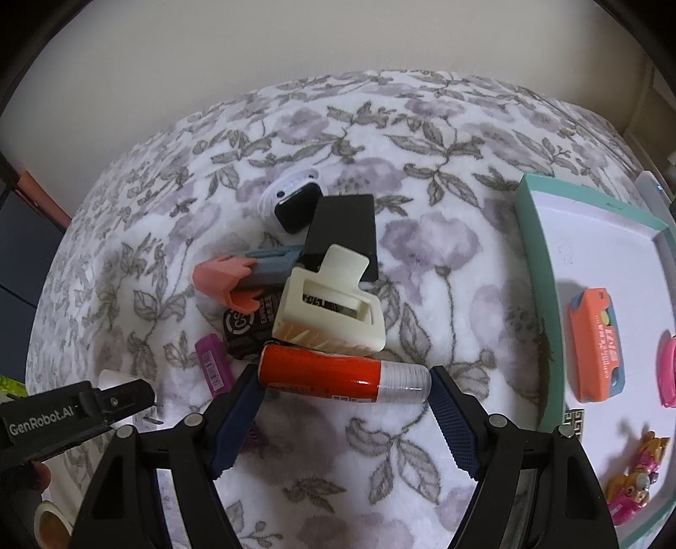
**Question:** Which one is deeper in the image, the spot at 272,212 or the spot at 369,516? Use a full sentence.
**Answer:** In this photo, of the spot at 369,516 and the spot at 272,212, the more distant one is the spot at 272,212.

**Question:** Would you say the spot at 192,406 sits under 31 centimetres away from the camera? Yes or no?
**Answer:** Yes

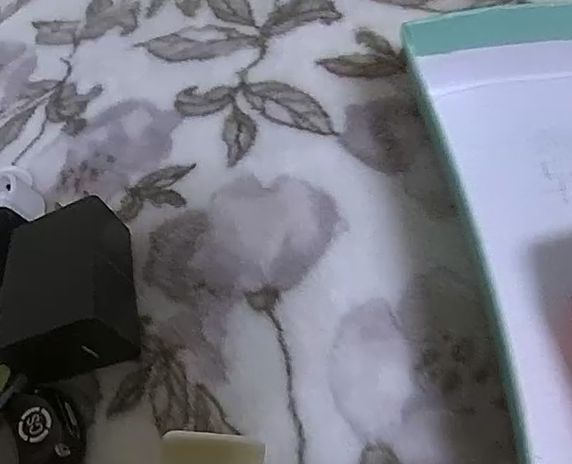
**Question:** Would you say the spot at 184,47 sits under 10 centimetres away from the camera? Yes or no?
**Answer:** No

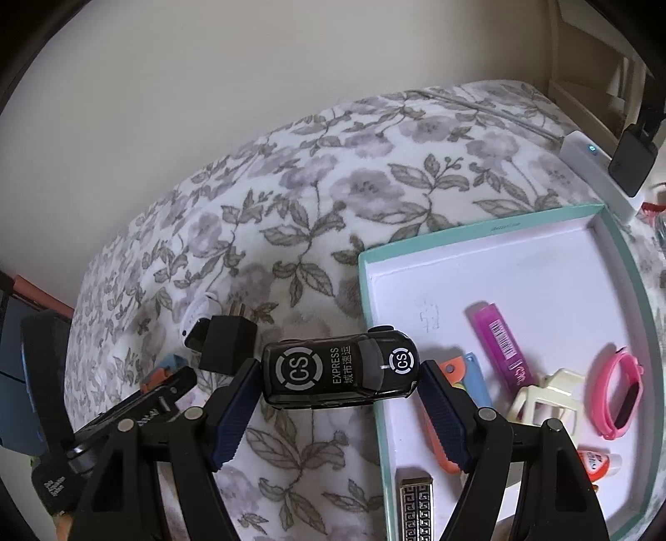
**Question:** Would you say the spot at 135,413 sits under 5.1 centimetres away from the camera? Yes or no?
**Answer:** No

